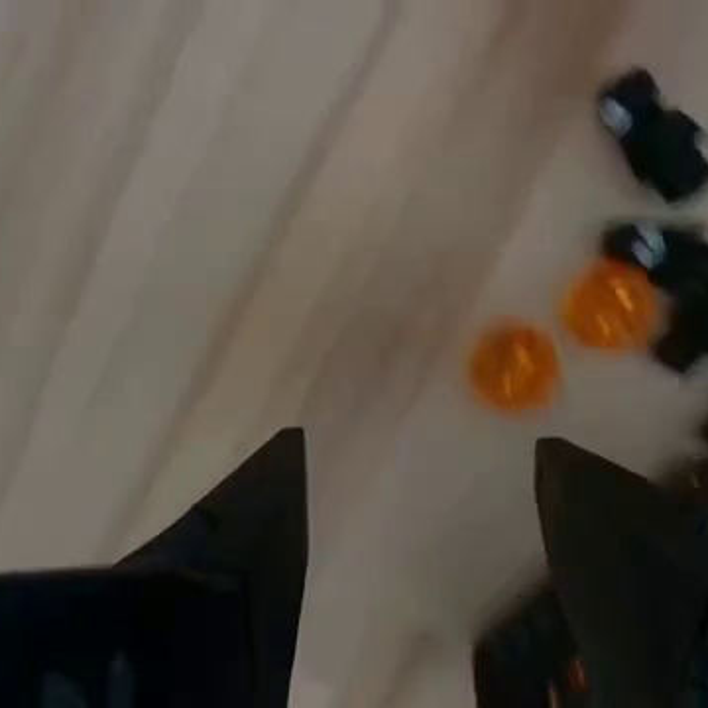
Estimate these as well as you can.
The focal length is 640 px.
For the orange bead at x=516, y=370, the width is 0.9 inches.
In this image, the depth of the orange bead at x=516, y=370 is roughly 6.4 inches.
